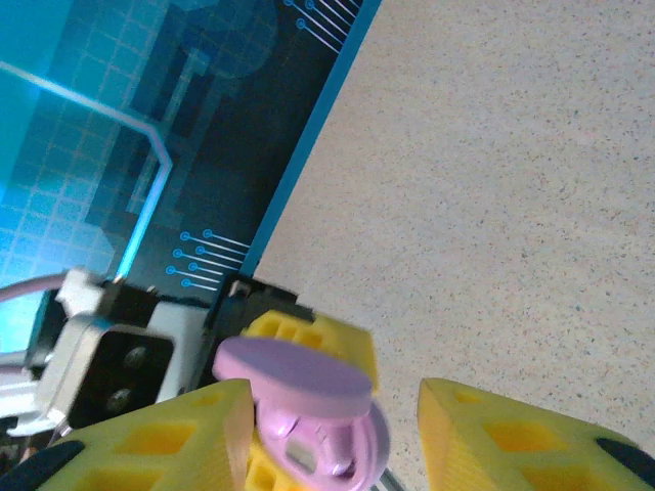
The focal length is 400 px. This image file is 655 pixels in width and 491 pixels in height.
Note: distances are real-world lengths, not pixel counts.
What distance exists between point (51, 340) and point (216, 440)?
0.208m

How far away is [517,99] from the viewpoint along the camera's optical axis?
0.458m

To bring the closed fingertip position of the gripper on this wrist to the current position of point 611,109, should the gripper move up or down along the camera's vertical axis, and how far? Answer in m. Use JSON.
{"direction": "up", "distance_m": 0.169}

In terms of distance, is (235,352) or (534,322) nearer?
(235,352)

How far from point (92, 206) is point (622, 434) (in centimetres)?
74.9

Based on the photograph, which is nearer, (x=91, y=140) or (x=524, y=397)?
(x=524, y=397)

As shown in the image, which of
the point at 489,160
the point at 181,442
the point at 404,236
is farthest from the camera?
the point at 404,236

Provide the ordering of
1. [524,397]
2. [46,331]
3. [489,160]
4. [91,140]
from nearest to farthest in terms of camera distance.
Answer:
[46,331]
[524,397]
[489,160]
[91,140]

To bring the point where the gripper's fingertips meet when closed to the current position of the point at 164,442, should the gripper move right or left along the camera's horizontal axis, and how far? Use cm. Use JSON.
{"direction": "left", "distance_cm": 3.1}

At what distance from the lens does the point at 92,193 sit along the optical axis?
2.154ft

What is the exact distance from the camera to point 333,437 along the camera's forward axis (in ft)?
0.451

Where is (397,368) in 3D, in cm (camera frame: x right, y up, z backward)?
(8.2, -14.3, -48.0)

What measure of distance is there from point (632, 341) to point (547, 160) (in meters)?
0.192

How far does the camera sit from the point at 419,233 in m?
0.512

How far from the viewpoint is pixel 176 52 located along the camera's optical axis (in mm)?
646

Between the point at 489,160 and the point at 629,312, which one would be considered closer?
the point at 629,312

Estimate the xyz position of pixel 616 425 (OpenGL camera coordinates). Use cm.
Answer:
(22.7, -13.9, -31.3)

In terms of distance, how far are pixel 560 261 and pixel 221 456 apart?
39.0 centimetres

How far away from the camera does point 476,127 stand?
19.32 inches

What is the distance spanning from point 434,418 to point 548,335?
1.127ft

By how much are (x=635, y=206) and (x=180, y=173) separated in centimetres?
65.9

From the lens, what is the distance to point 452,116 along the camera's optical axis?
523 millimetres

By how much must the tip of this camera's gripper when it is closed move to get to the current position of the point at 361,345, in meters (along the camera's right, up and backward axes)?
(0.013, -0.007, -0.082)

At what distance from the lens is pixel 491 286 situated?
42.1 centimetres

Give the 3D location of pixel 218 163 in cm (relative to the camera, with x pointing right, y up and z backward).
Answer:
(-20.7, 16.2, -74.8)

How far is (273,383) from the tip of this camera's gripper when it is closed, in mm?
32

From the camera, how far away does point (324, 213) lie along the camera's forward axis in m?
0.670
